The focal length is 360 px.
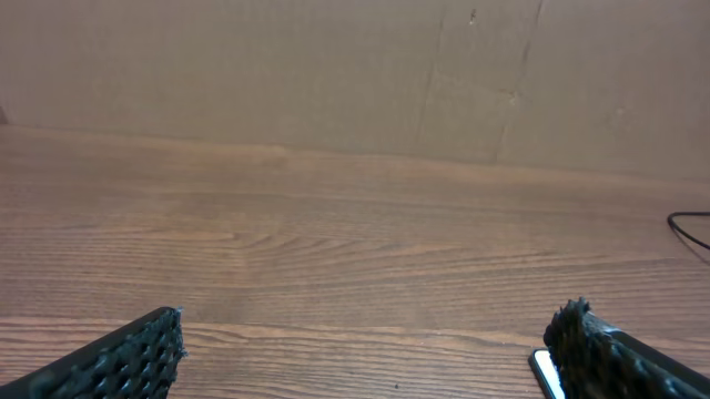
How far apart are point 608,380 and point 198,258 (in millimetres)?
349

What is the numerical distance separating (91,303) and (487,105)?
58.2cm

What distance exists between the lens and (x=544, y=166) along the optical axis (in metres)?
0.653

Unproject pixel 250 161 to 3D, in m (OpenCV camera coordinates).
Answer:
(-0.161, -0.060, 0.549)

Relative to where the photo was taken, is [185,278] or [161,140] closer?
[185,278]

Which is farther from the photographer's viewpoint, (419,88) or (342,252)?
(419,88)

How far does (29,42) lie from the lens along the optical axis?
0.519 metres

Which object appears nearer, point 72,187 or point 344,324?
point 344,324

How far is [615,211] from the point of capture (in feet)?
1.742

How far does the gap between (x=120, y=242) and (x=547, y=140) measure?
0.650 meters

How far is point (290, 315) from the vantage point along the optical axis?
30.5 cm

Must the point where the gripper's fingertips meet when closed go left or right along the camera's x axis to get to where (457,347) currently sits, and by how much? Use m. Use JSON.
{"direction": "right", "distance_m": 0.084}

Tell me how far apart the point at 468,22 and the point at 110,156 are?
56.0 centimetres

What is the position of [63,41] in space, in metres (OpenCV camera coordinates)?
(-0.425, -0.231, 0.519)

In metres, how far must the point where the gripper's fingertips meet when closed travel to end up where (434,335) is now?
0.231

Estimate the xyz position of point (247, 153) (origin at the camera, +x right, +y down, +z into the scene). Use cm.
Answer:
(-17.2, -7.5, 57.2)

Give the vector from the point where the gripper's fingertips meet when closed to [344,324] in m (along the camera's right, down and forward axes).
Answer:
(-0.009, 0.070, 0.207)

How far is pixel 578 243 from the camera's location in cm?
44.7

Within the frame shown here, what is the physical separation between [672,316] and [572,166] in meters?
0.363

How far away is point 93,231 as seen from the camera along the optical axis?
371mm

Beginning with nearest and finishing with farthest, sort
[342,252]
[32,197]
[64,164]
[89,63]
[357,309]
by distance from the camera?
[357,309] < [342,252] < [32,197] < [64,164] < [89,63]

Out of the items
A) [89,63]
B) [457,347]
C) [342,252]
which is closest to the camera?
[457,347]

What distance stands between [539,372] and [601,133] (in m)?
0.518

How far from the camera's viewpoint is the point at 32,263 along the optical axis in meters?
0.324

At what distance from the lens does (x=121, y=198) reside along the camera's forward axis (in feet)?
1.405

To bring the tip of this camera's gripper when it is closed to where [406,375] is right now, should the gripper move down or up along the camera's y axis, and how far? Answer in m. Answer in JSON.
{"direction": "down", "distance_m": 0.097}

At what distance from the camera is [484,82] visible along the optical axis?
0.576 meters
